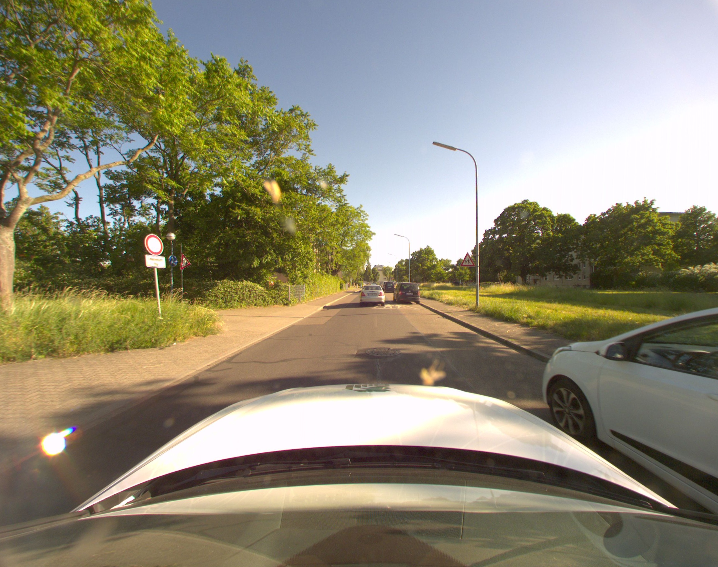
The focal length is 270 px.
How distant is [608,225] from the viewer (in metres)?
43.4

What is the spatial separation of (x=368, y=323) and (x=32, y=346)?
859 cm

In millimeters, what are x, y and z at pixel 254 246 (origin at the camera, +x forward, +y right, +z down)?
(14708, -5988, -1911)

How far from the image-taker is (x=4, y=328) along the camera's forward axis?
19.0ft

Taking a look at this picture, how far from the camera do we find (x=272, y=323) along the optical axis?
11.0 metres

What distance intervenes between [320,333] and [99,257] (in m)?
15.3

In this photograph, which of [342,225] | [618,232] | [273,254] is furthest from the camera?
[618,232]

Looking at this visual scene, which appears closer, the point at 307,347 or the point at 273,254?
the point at 307,347

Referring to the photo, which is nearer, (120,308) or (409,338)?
(409,338)

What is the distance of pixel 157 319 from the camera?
7.21 metres

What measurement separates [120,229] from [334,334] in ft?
56.2

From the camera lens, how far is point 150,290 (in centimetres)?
1420

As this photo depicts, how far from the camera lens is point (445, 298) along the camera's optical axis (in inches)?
846

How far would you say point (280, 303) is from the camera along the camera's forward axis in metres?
17.5

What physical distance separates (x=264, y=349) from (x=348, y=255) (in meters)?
34.3

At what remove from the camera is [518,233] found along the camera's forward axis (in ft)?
152

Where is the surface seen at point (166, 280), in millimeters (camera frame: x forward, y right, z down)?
(14548, -10675, -83)

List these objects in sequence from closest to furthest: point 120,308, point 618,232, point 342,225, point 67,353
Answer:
point 67,353 < point 120,308 < point 342,225 < point 618,232

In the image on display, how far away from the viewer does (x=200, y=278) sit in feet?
51.2

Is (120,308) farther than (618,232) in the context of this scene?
No

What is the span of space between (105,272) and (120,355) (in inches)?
520

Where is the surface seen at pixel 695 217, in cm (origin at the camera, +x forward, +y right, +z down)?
(4401, 5439, -1046)

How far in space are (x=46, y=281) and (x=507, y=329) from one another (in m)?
21.2
